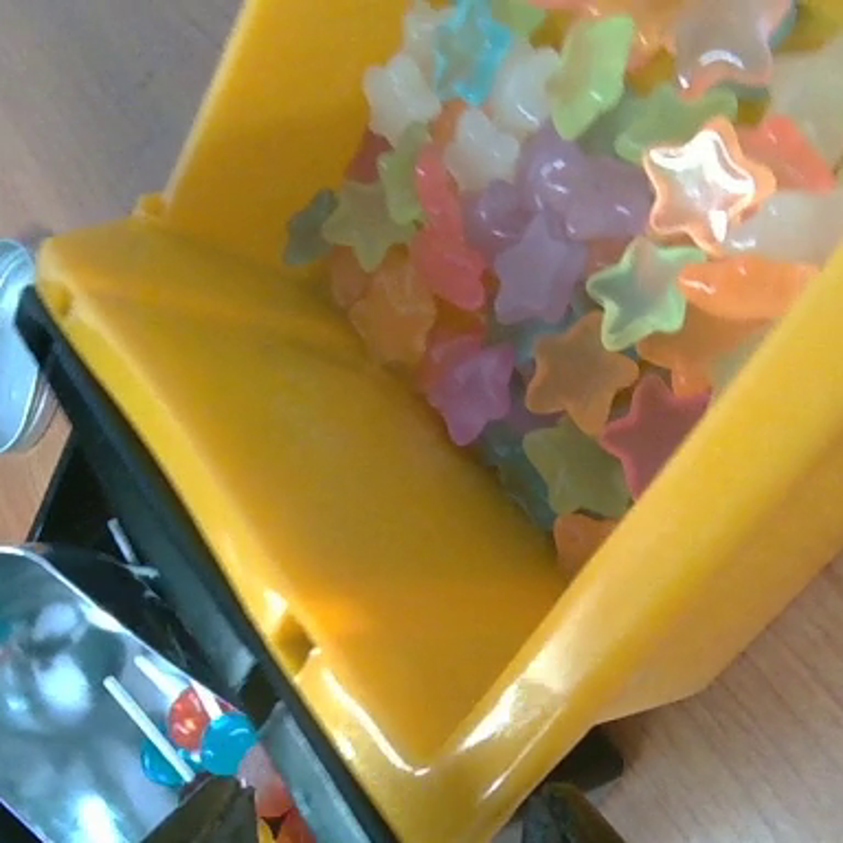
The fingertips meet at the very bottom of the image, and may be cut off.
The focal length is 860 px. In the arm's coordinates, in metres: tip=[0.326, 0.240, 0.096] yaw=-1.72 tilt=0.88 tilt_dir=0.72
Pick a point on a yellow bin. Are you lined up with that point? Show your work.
Yellow bin: pixel (453, 668)
Going straight down, the gripper lands at: (421, 822)
Error right in the image ~ -0.007 m (measured in the arm's xy plane; from this camera angle, the point appears right of the landing spot)
Error up in the image ~ 0.016 m
Image right, in the arm's axes = (cos(yaw), sin(yaw)) = (cos(-1.72), sin(-1.72)) = (-0.149, -0.989)
Image up, in the arm's axes = (-sin(yaw), cos(yaw)) = (0.989, -0.149)
Move = error right * image right + error up * image up = -0.007 * (-0.149, -0.989) + 0.016 * (0.989, -0.149) = (0.017, 0.005) m
Target = tip + move = (0.326, 0.240) + (0.017, 0.005) = (0.343, 0.245) m
Length of the move = sqrt(0.017**2 + 0.005**2) = 0.018 m
Lined up (within 0.02 m)? 0.018 < 0.02, so yes
